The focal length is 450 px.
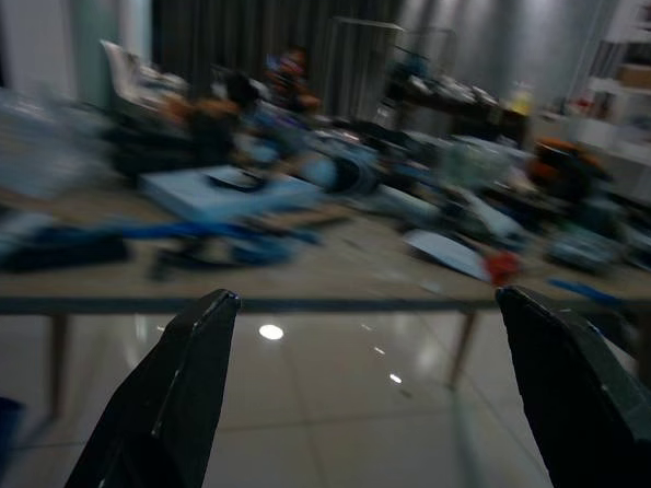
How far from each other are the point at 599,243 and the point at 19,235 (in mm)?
609

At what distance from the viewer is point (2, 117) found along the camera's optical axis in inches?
18.61

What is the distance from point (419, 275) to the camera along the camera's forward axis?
44.3 cm

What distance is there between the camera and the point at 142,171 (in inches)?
22.12

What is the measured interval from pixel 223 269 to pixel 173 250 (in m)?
0.05

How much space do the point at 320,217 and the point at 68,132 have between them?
1.036 feet

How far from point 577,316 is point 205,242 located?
15.43 inches

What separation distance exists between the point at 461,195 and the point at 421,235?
0.458ft

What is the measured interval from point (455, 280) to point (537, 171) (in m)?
0.41

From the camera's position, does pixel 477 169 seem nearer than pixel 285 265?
No

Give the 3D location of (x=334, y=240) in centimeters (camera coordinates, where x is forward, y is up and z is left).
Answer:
(49.8, 0.5, -1.1)

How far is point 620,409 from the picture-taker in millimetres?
65

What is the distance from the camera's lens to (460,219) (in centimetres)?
54.1

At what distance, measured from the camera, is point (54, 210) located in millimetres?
480

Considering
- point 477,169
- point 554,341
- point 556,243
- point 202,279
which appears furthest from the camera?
point 477,169

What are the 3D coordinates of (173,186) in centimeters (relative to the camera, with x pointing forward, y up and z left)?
(51.6, 6.6, 17.3)

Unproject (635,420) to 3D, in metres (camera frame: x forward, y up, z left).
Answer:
(0.063, -0.026, -0.045)

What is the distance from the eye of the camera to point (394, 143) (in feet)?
2.57

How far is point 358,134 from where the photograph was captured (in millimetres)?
789

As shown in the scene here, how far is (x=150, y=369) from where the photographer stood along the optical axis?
0.08m

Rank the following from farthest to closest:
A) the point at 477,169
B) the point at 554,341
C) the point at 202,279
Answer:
the point at 477,169 → the point at 202,279 → the point at 554,341

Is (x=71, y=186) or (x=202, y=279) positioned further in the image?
(x=71, y=186)

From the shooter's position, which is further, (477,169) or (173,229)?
(477,169)
